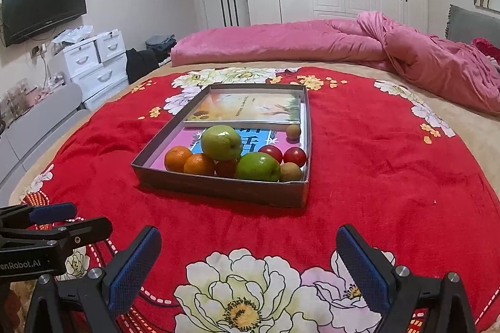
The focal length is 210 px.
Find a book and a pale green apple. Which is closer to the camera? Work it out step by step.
Book: pixel (249, 107), depth ≈ 40.3 cm
Pale green apple: pixel (222, 142), depth ≈ 22.2 cm
Compare the depths: 22.2 < 40.3
Closer to the camera: pale green apple
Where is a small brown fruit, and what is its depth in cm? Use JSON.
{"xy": [290, 171], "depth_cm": 23.2}
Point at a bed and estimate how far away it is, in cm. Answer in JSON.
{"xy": [408, 186], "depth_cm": 21.4}
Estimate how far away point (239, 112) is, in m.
0.384
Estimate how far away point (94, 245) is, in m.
0.194
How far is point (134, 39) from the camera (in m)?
1.755
